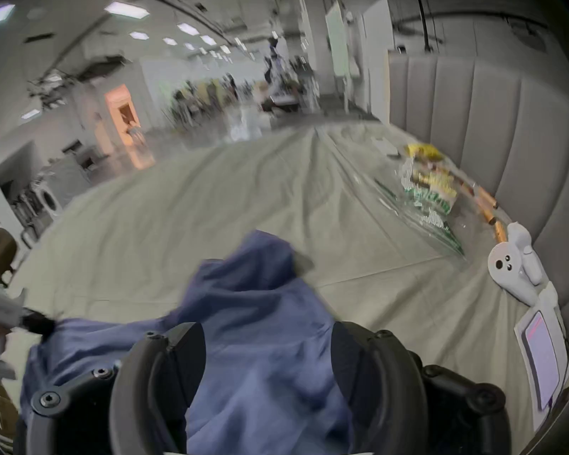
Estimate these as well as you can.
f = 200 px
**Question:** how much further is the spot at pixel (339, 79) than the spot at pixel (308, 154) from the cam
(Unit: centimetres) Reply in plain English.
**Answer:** The range offset of the spot at pixel (339, 79) beyond the spot at pixel (308, 154) is 352.4cm.

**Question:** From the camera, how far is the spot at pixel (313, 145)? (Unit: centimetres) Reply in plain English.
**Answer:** In this image, the depth of the spot at pixel (313, 145) is roughly 60.4cm.

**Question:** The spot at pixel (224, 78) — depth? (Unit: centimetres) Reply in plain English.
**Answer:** The picture puts the spot at pixel (224, 78) at a depth of 520.6cm.

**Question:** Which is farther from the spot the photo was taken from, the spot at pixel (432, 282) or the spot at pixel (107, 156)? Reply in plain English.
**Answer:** Comparing how far the spot at pixel (432, 282) and the spot at pixel (107, 156) are from the camera, the farther is the spot at pixel (107, 156).

